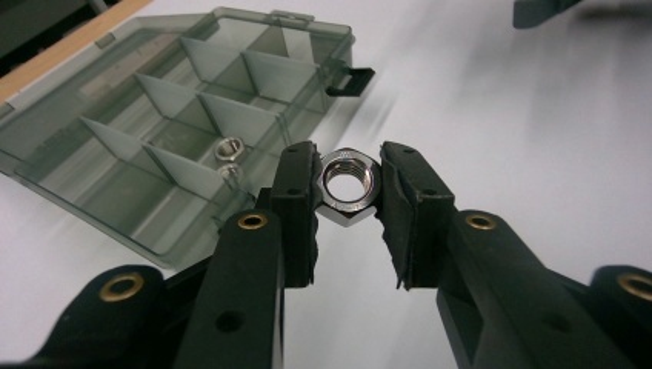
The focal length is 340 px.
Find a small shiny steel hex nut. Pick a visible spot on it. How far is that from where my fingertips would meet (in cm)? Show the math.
Where the fingertips would meet: at (355, 190), depth ≈ 11.2 cm
Small shiny steel hex nut: at (345, 162), depth ≈ 10.4 cm
Ahead = object depth − fingertip depth = 10.4 − 11.2 = -0.8 cm
Right of the fingertips ≈ -0.4 cm
Down from the fingertips ≈ -0.9 cm
Straight-line distance = √(ahead² + right² + down²) = √((-0.8)² + (-0.4)² + (-0.9)²) = 1.3 cm
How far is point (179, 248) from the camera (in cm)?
15.0
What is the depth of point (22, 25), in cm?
136.7
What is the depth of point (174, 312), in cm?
6.7
